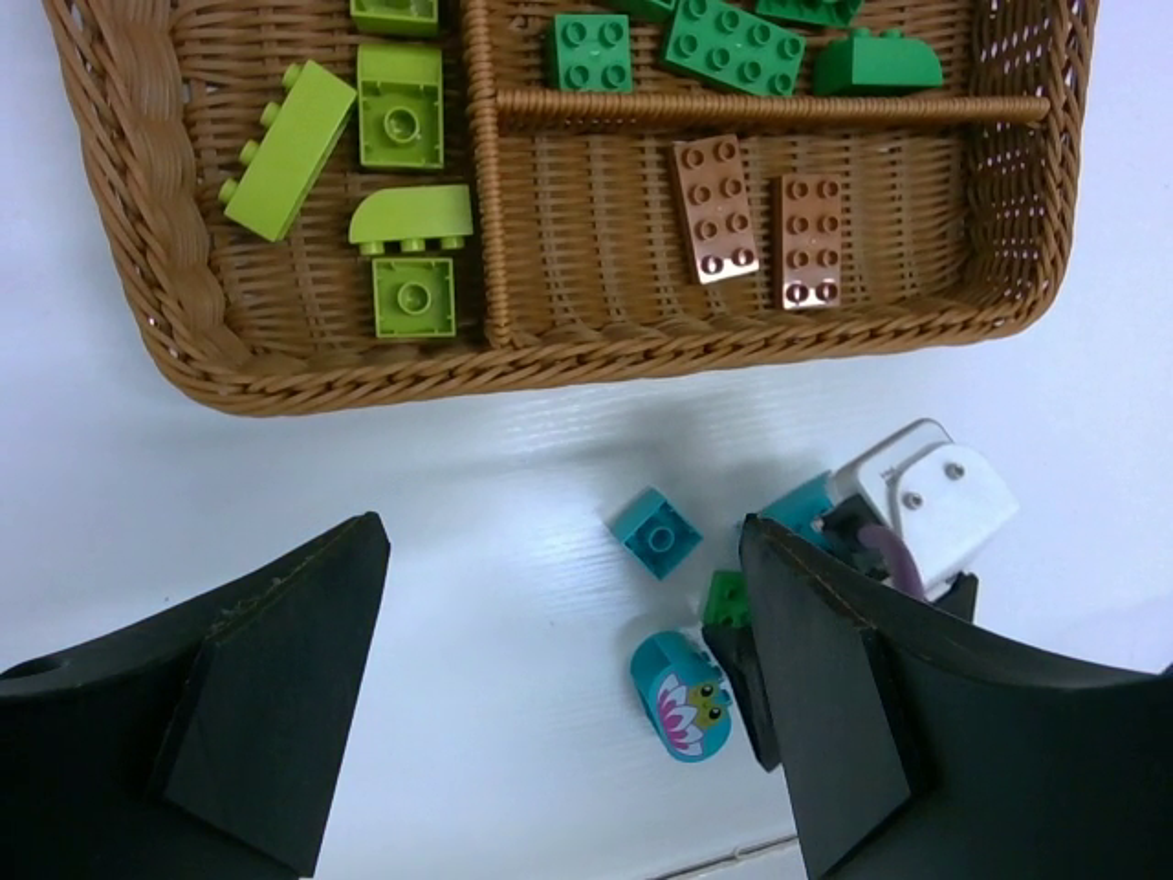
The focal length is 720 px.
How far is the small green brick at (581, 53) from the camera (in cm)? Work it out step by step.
Actual size ≈ 3.4 cm
Edge pixels: (547, 53), (629, 53)
Size in pixels = 629 − 547 = 82 px
Depth = focal length × actual size / size in pixels = 720 × 3.4 / 82 = 29.9 cm
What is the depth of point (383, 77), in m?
0.270
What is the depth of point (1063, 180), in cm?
32.7
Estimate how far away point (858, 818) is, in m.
0.088
